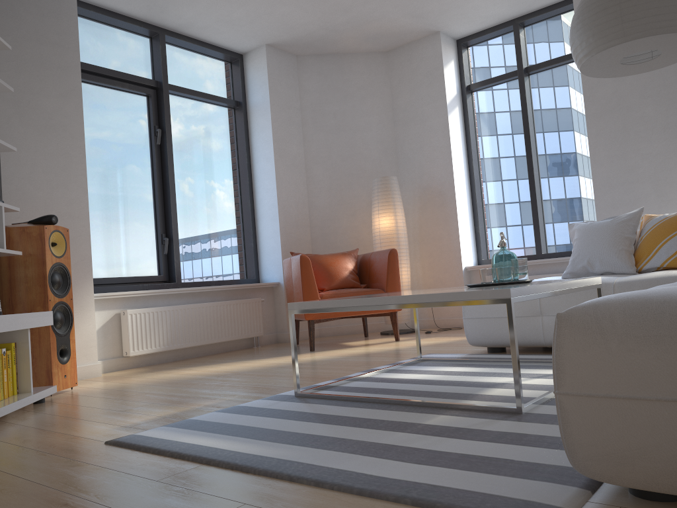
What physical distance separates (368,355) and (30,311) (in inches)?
85.7

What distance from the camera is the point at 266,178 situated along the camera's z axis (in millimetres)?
5918

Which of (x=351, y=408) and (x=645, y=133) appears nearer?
(x=351, y=408)

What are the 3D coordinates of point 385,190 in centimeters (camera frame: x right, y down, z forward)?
(46, -63, 575)

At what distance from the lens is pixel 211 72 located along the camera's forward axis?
5.93 metres

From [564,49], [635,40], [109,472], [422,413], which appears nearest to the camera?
[109,472]

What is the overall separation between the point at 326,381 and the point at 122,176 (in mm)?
2994

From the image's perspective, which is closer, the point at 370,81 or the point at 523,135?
the point at 523,135

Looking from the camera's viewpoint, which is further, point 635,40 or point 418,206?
point 418,206

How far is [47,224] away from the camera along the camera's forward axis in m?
3.57

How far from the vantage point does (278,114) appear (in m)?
5.95

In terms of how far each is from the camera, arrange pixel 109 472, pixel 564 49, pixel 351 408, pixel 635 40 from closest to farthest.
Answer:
pixel 109 472 < pixel 351 408 < pixel 635 40 < pixel 564 49

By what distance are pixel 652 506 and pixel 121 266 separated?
178 inches

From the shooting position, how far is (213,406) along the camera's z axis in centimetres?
270

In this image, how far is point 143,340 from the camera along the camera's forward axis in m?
4.58

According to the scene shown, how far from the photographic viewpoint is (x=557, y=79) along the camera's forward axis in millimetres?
5656

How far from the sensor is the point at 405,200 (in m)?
6.22

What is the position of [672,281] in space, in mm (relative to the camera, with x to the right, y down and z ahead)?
(1727, 142, 3030)

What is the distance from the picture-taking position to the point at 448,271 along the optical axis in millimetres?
5902

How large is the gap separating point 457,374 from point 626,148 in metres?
2.98

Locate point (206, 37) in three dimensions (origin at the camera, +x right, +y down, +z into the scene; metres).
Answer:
(-1.27, -2.09, 5.65)

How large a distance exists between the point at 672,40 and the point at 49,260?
136 inches

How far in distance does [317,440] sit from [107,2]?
4.39 m
